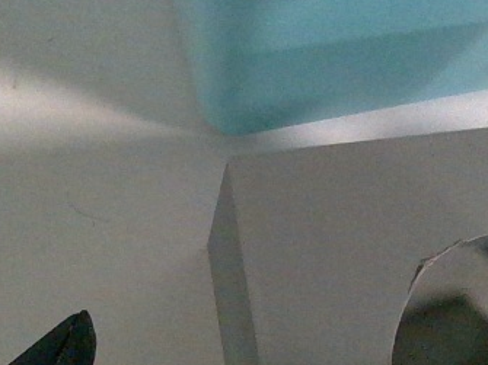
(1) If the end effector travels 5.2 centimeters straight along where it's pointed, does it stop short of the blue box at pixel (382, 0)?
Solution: No
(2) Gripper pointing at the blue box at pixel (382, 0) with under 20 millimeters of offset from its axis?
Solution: No
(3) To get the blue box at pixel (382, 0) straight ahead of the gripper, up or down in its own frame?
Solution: Up
